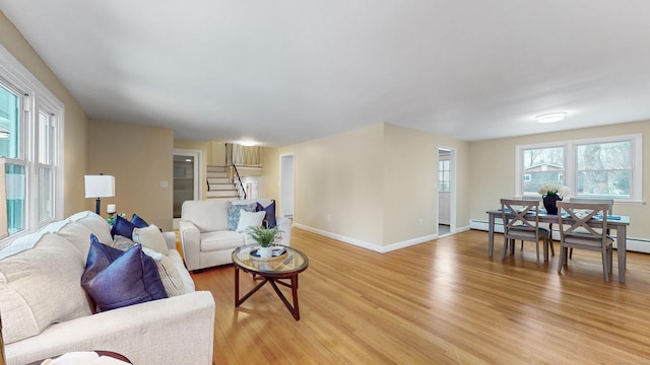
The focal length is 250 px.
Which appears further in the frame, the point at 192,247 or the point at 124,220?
the point at 192,247

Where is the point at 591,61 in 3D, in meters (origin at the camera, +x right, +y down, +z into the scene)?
(2.27, -1.04, 2.16)

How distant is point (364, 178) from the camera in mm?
4797

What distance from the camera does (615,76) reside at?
246 centimetres

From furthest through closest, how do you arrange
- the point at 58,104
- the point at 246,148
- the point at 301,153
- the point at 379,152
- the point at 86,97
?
1. the point at 246,148
2. the point at 301,153
3. the point at 379,152
4. the point at 86,97
5. the point at 58,104

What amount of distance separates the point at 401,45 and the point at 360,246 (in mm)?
3650

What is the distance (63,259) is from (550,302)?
393 cm

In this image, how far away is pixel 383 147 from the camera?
4.42 meters

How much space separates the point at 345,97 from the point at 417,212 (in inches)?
119

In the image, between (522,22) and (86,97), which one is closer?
(522,22)

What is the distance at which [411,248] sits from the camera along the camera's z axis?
184 inches

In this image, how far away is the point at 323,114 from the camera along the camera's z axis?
3869 millimetres

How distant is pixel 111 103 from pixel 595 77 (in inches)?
223

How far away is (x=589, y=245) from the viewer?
325 cm

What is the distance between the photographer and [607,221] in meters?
3.18

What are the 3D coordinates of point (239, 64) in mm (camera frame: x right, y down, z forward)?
(-766, -1056, 2264)

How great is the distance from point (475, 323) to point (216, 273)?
3014mm

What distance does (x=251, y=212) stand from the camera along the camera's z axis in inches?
154

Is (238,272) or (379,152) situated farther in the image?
(379,152)

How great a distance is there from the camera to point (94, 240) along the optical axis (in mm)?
1479

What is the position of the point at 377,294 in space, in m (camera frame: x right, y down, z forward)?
(0.57, 1.23, 2.79)

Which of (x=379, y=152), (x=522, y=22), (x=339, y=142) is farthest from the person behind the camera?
(x=339, y=142)

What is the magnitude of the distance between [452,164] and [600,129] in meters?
2.52
